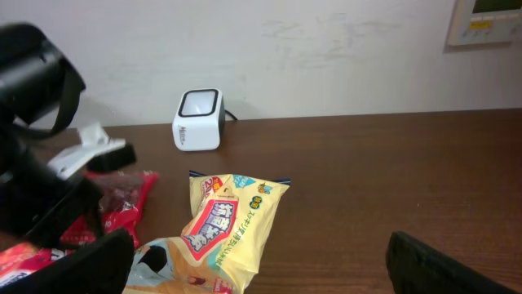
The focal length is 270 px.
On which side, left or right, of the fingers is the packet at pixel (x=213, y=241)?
Left!
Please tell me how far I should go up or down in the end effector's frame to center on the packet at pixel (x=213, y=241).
It's 122 millimetres down.
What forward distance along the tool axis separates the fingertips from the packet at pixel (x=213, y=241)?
126 millimetres more.
